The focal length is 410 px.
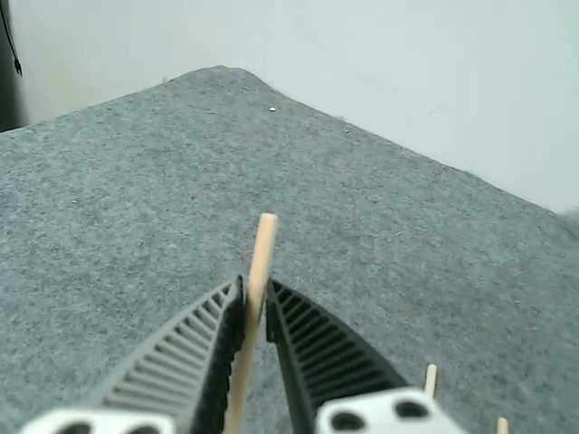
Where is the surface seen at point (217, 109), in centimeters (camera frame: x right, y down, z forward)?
(-7.3, -11.7, 45.9)

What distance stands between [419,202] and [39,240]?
1.084 feet

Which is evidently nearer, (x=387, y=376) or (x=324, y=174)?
(x=387, y=376)

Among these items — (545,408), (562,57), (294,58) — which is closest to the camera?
(545,408)

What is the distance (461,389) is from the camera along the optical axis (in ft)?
0.881

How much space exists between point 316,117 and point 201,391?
17.05 inches

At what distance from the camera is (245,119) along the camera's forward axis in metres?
0.456

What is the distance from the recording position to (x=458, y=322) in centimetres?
30.8

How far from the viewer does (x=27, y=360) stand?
0.239 metres

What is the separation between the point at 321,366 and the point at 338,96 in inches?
18.40

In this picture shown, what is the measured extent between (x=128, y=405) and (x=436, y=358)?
0.252 m

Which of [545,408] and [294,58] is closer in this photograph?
[545,408]

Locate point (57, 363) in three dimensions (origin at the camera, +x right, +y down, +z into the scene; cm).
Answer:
(-13.1, 8.7, 24.0)

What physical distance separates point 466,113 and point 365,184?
0.468 feet

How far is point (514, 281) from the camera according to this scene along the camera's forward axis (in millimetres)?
350

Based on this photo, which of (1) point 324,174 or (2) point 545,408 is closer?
(2) point 545,408

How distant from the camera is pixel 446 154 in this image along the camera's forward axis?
0.478 m

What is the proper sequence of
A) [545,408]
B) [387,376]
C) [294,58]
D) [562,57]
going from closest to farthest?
[387,376] < [545,408] < [562,57] < [294,58]

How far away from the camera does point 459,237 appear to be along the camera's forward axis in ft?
1.250

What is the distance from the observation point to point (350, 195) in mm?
397

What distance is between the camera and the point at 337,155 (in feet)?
1.444

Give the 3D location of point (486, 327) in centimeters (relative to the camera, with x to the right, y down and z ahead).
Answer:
(15.2, 8.4, 30.9)

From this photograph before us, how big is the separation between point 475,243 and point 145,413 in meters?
0.364
